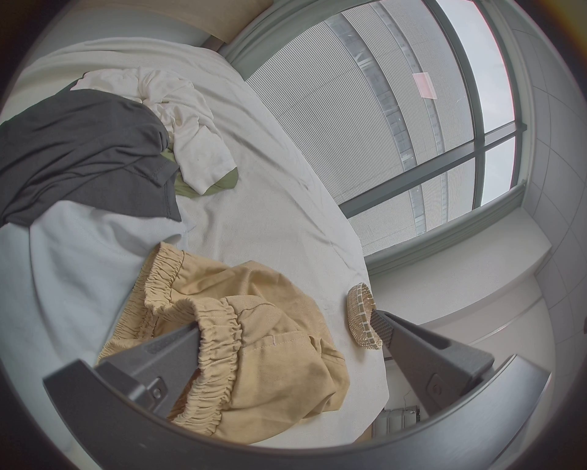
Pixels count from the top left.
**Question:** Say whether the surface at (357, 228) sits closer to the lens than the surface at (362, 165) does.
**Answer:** No

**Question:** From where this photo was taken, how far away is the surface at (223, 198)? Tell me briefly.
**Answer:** 11.1 inches or so.

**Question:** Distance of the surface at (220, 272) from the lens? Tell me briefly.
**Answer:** 7.2 inches from the camera.

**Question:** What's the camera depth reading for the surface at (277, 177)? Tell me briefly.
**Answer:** About 19.8 inches from the camera.

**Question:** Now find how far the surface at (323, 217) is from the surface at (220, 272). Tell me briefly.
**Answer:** About 24.8 inches, straight-line.

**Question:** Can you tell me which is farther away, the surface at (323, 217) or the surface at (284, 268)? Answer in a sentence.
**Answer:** The surface at (323, 217) is further away.

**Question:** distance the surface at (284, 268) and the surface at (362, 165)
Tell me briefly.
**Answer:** Around 48.7 inches, point to point.

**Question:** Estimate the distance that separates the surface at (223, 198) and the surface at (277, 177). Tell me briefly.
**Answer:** Estimated: 10.4 inches.

